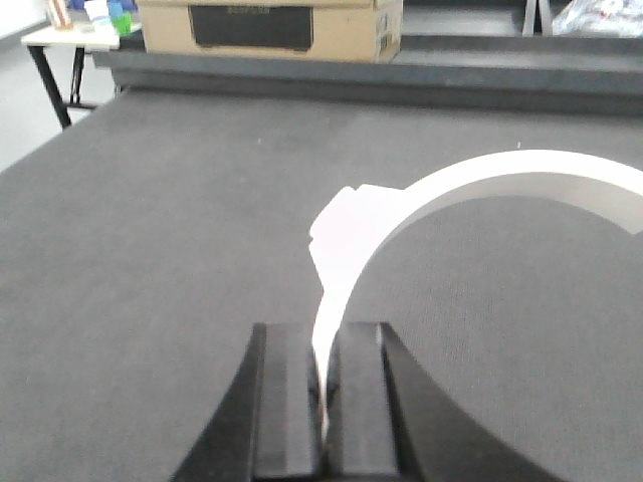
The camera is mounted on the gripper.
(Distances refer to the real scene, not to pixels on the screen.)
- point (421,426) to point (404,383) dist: 1.1 centimeters
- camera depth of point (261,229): 62.7 centimeters
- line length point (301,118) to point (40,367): 56.8 centimeters
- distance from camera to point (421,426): 8.0 centimeters
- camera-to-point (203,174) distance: 74.7 centimeters
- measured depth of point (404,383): 9.1 centimeters
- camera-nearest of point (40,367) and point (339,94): Point (40,367)
